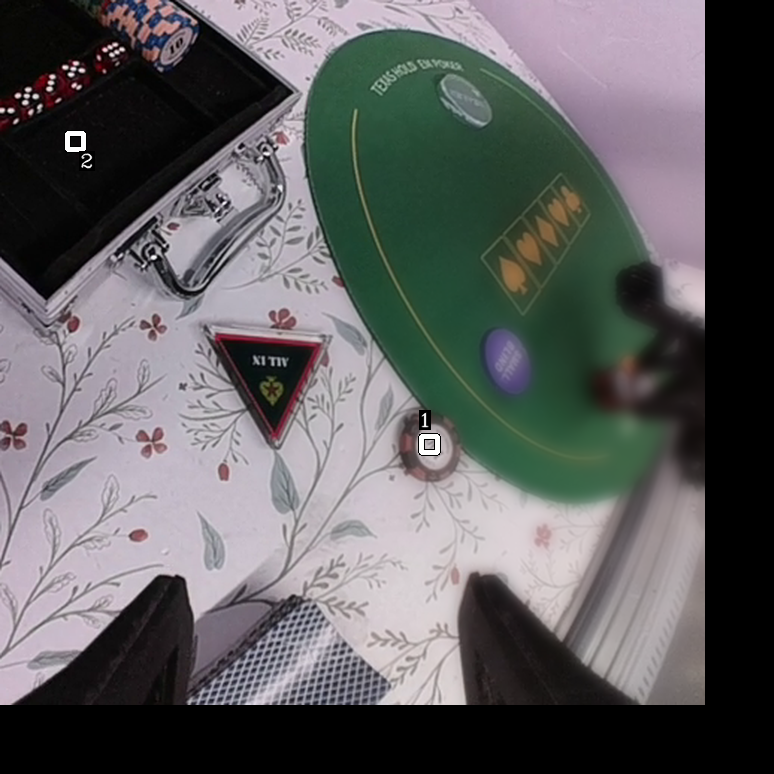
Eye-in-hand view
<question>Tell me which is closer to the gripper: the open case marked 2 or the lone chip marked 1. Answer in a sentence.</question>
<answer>Comparing the open case marked 2 with the lone chip marked 1, the fingertips are nearer to the lone chip.</answer>
